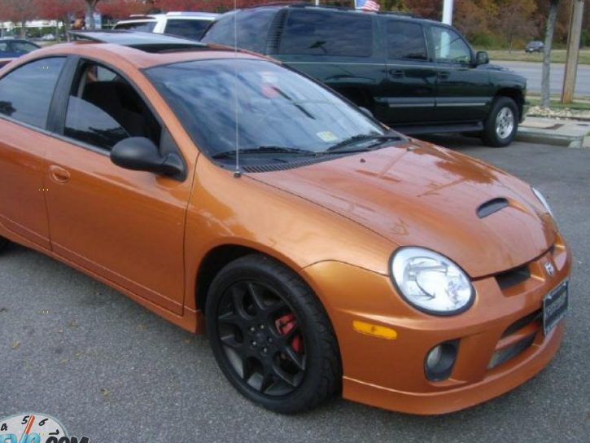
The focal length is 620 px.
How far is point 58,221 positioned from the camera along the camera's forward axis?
3596mm

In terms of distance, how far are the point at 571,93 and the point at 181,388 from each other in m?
13.2

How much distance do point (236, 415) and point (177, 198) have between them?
102 cm

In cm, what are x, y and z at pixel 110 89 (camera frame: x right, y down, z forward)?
(-105, -74, 347)

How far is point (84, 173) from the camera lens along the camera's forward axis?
11.0ft

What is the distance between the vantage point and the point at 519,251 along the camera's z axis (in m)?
2.71

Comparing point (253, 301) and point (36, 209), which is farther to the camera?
point (36, 209)

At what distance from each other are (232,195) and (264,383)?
851 millimetres

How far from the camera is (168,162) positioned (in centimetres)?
296

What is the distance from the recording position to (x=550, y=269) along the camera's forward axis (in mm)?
2798

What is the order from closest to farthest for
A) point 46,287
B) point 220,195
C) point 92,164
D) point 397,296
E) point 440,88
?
point 397,296 → point 220,195 → point 92,164 → point 46,287 → point 440,88

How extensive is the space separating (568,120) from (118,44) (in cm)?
999

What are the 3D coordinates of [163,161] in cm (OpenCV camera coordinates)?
(-63, -28, 294)

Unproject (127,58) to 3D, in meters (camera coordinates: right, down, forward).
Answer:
(-0.94, -0.92, 3.44)

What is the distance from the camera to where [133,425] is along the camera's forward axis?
2.68 m

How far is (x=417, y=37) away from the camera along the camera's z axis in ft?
28.0

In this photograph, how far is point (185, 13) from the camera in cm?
1315

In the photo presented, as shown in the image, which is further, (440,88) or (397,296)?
(440,88)

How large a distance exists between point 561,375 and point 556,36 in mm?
67244

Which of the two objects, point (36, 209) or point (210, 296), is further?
point (36, 209)

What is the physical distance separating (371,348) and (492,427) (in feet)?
2.39

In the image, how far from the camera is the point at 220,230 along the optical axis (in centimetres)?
276

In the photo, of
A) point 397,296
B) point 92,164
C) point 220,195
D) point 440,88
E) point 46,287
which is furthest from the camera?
point 440,88
